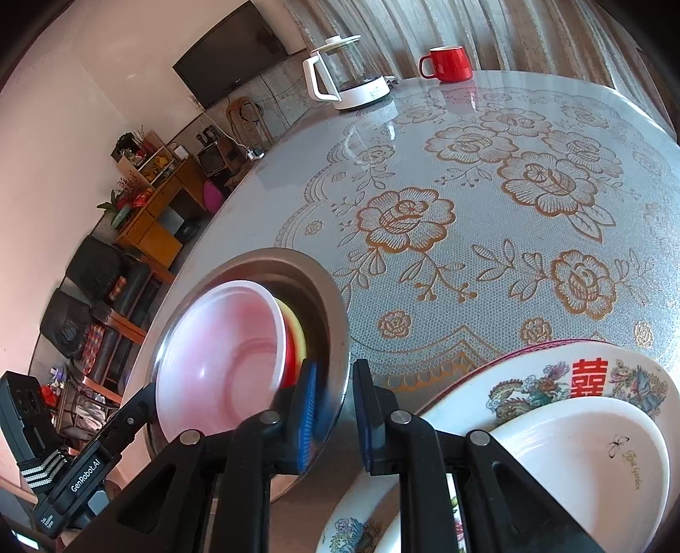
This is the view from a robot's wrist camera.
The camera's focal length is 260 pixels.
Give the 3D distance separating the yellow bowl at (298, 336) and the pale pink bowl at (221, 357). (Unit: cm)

8.4 cm

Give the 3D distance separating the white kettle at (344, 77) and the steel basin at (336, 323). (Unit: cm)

54.8 cm

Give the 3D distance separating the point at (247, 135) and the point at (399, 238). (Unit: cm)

230.5 cm

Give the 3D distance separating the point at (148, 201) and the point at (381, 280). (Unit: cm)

273.9 cm

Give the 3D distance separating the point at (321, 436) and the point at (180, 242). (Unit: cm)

300.1 cm

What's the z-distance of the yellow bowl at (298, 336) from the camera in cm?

13.3 cm

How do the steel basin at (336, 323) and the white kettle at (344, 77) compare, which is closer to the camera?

The steel basin

